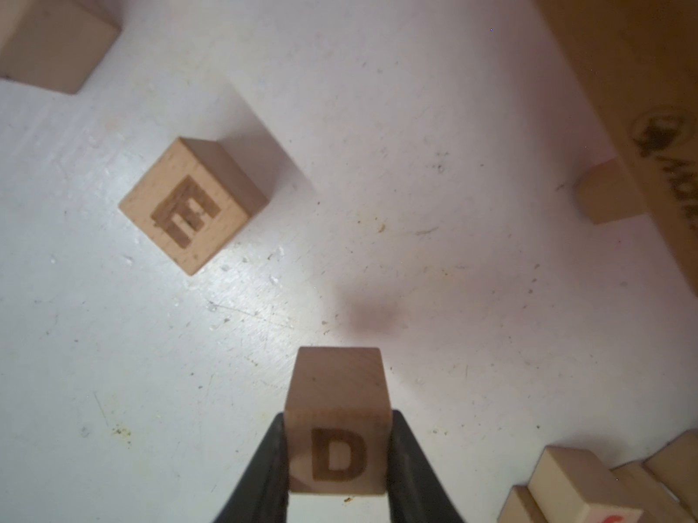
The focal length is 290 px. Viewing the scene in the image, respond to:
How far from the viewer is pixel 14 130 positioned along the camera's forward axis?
106 millimetres

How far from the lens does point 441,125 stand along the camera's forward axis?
0.369 feet

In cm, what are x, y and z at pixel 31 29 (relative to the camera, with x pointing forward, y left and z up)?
(8.1, 9.0, 6.1)

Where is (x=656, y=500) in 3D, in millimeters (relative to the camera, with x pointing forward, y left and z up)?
(153, -157, -114)

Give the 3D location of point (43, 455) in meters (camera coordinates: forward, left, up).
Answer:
(0.152, 0.162, -0.096)

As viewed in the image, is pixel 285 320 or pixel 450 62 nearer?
pixel 450 62

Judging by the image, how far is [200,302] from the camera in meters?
0.13

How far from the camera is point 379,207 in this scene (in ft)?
0.40

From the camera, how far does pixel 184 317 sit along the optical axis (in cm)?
13.1

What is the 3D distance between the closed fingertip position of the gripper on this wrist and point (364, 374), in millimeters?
17

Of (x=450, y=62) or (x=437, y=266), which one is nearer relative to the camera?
(x=450, y=62)

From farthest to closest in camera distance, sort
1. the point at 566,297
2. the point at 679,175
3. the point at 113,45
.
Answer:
the point at 566,297 > the point at 113,45 > the point at 679,175

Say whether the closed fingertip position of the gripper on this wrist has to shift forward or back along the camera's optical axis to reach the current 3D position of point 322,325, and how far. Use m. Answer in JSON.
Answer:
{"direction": "forward", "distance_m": 0.041}

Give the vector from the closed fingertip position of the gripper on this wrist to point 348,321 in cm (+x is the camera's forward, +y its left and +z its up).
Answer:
(4.1, -0.1, 2.4)

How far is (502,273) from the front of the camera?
0.434ft

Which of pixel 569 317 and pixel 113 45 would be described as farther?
pixel 569 317

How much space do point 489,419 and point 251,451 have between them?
0.420 ft

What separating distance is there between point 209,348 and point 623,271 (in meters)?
0.19

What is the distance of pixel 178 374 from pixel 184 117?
10.8 cm

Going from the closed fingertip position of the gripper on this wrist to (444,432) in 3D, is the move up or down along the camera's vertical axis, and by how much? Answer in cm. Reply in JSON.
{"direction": "down", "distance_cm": 3.5}

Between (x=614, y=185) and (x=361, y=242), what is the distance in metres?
0.09

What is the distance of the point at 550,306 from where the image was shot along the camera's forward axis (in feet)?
0.45

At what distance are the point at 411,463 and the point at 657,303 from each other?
0.15 metres

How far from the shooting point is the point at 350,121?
11.0 centimetres

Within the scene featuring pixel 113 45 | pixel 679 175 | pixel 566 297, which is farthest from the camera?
pixel 566 297

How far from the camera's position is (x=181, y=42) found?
10.0 cm

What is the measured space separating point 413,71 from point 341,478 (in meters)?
0.13
